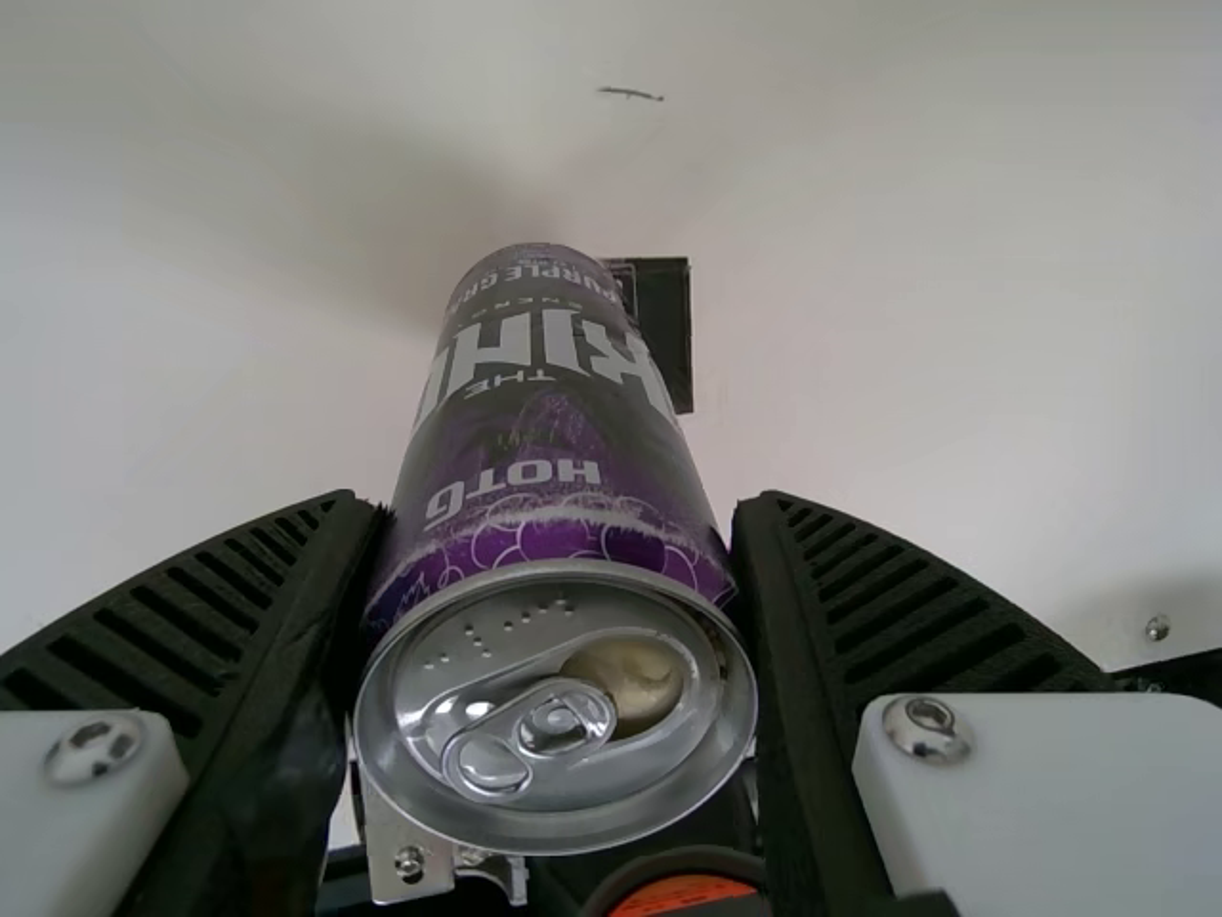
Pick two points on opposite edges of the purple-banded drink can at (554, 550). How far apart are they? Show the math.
Actual size ≈ 4.8 cm
Opposite edges: (389, 534), (725, 567)
Size in pixels = √((725 - 389)² + (567 - 534)²) = 338 px
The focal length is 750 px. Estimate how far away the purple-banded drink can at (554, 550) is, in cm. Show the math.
Depth = focal length · actual size / size in pixels = 750 · 4.8 / 338 = 10.7 cm
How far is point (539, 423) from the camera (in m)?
0.11
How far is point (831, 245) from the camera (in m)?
0.29
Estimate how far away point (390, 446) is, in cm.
26.8
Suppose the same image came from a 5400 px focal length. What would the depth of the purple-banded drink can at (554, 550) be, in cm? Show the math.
Depth = focal length · actual size / size in pixels = 5400 · 4.8 / 338 = 76.7 cm
